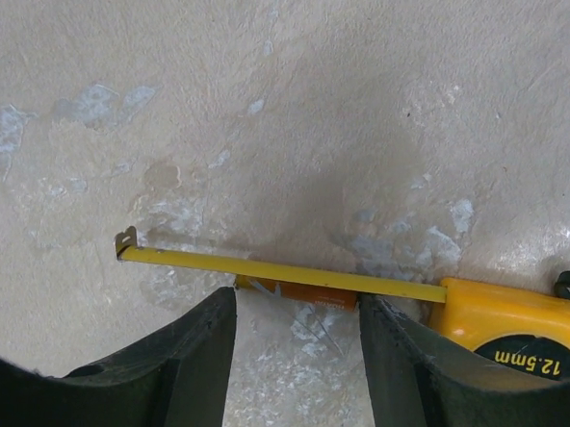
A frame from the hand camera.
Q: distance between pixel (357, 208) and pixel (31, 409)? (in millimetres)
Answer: 118
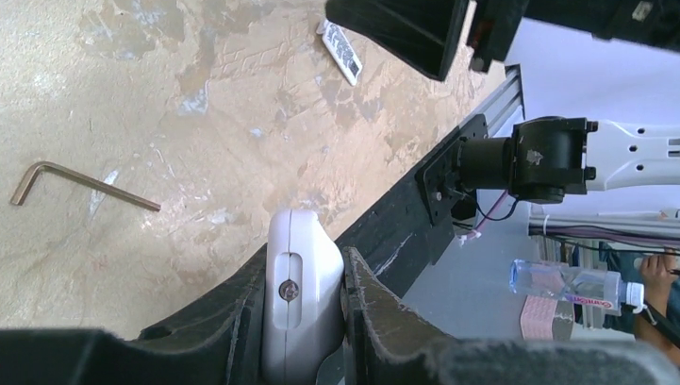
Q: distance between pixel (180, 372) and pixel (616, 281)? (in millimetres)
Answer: 698
